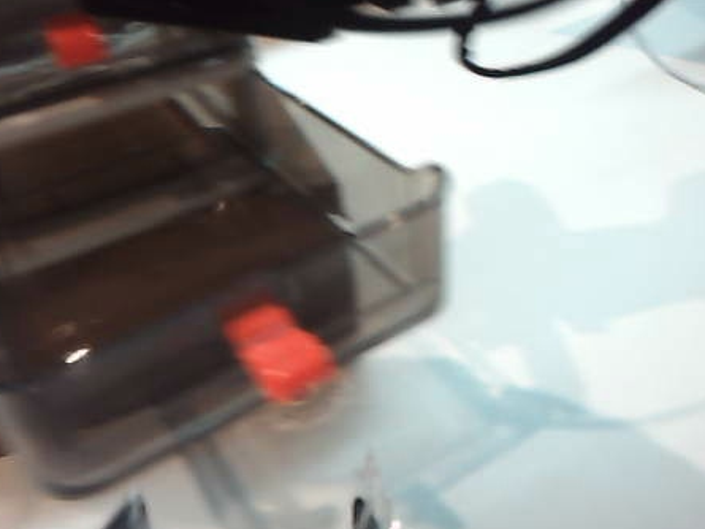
1. Let me know the depth of pixel [254, 439].
A. 0.313 meters
B. 0.223 meters
A.
2. Let me know the depth of pixel [41, 173].
A. 0.286 meters
B. 0.132 meters
A.
3. Let me know the depth of pixel [48, 192].
A. 0.441 meters
B. 0.288 meters
B.
4. Let me know the depth of pixel [483, 319].
A. 0.209 meters
B. 0.364 meters
B.
5. Let me know the depth of pixel [81, 197].
A. 0.292 meters
B. 0.141 meters
A.
